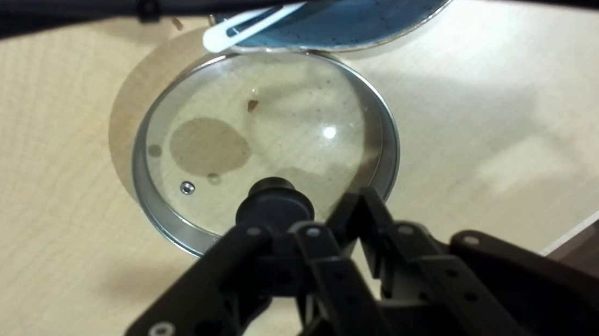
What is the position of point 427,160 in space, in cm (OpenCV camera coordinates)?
(11.6, -0.6, 36.4)

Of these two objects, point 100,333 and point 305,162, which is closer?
point 305,162

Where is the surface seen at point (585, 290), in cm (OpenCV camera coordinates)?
(7.0, 3.0, 10.0)

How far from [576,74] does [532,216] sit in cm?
16.0

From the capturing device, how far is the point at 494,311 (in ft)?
0.278

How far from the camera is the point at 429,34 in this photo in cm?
29.7

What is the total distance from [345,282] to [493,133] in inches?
12.32

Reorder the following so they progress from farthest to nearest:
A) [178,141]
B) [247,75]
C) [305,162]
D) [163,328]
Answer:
[305,162] → [178,141] → [247,75] → [163,328]

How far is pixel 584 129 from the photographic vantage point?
1.214 feet

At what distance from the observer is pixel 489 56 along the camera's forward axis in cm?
31.4

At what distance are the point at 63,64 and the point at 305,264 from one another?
25.0cm

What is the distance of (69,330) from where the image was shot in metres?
0.429

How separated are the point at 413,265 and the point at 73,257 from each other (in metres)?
0.363

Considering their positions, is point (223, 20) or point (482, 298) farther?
point (223, 20)

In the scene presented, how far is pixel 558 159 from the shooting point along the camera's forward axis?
1.265ft

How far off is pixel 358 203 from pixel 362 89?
0.170 m

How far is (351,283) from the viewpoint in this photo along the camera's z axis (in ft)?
0.309

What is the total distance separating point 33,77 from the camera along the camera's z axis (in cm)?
27.2

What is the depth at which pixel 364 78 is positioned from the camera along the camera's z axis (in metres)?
0.309

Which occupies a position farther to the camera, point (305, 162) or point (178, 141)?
point (305, 162)

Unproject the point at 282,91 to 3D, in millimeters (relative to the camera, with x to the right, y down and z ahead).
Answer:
(-13, -58, 305)

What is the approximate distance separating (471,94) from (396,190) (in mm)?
106

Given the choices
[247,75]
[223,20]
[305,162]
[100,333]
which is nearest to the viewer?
[223,20]
